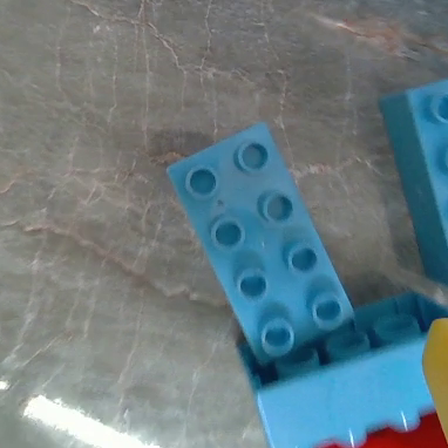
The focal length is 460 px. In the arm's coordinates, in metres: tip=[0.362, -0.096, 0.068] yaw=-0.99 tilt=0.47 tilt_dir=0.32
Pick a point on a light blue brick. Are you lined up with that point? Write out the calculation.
Light blue brick: pixel (260, 245)
Going straight down, the gripper lands at: (186, 277)
Offset right in the picture ≈ 0.020 m
Offset up in the picture ≈ 0.013 m
Picture right, in the arm's axes = (cos(yaw), sin(yaw)) = (cos(-0.99), sin(-0.99)) = (0.549, -0.836)
Picture up, in the arm's axes = (-sin(yaw), cos(yaw)) = (0.836, 0.549)
Move = offset right * picture right + offset up * picture up = 0.020 * (0.549, -0.836) + 0.013 * (0.836, 0.549) = (0.022, -0.010) m
Goal = tip + move = (0.362, -0.096) + (0.022, -0.010) = (0.384, -0.106) m
Distance to move = sqrt(0.022^2 + (-0.010)^2) = 0.024 m
Lined up (within 0.02 m)? 0.024 >= 0.02, so no
